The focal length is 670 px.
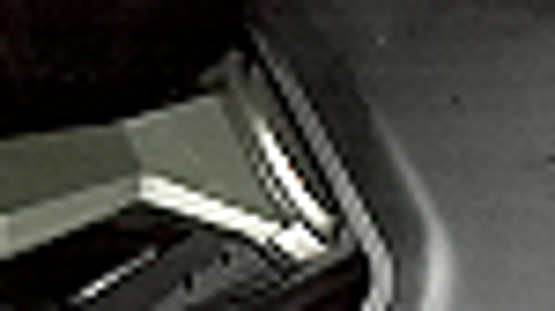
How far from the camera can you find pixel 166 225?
297 millimetres

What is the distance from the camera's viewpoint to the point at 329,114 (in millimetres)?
401

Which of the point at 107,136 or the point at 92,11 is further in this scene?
the point at 92,11

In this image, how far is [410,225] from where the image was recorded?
1.259ft

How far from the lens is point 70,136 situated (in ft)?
0.755

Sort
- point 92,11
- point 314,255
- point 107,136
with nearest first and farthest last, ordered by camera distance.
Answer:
point 107,136
point 314,255
point 92,11

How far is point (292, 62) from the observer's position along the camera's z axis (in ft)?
1.344

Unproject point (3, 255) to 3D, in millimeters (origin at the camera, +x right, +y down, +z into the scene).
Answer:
(-77, 28, 184)

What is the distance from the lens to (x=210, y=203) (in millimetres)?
292

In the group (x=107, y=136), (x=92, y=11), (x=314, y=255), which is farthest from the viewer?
(x=92, y=11)

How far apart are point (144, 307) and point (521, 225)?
0.229 m

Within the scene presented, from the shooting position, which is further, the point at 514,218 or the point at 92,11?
the point at 92,11

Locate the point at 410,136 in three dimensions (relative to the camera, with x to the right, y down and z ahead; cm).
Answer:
(7.6, -1.1, 39.1)

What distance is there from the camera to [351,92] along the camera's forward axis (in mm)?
400

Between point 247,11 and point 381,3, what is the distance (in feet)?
0.276

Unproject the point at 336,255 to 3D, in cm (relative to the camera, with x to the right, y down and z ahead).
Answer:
(3.3, 5.7, 39.0)

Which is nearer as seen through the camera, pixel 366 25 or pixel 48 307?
pixel 48 307

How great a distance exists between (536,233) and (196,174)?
197mm

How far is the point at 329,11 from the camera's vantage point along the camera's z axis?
408mm

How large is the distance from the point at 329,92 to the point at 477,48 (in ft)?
0.285

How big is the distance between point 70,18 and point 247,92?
0.733 feet

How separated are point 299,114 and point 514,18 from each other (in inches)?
5.17

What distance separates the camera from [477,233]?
1.250 ft
